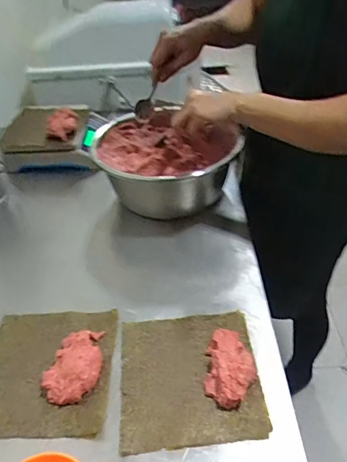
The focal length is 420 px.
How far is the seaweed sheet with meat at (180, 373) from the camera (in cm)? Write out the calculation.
Opposite edges: (120, 425), (272, 426)
Real size ~ 20.8 cm
Apparent size = sqrt((272 - 120)**2 + (426 - 425)**2) = 152 px
Distance = focal length * real size / apparent size = 420 * 20.8 / 152 = 57.5 cm
